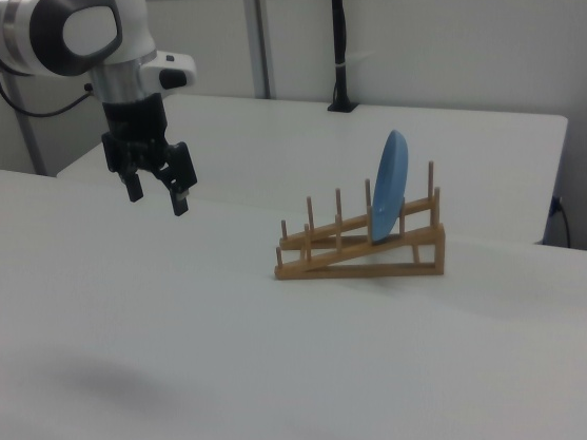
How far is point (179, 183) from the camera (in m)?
0.824
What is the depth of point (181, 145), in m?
0.817
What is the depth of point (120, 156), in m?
0.915
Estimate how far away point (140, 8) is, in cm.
74.4
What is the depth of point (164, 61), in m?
0.777
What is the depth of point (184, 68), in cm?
77.4
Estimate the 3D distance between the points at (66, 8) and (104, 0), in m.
0.052
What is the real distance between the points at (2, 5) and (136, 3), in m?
0.146
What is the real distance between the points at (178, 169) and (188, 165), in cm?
1.7
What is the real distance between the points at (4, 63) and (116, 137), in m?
0.161
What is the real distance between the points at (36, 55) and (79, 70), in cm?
5.0
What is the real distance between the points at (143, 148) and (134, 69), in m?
0.114
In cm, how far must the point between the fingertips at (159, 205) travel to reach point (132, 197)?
4.5
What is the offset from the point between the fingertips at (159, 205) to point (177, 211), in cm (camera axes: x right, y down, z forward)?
3.0, 1.1, -4.0
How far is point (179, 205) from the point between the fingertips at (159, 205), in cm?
5.5
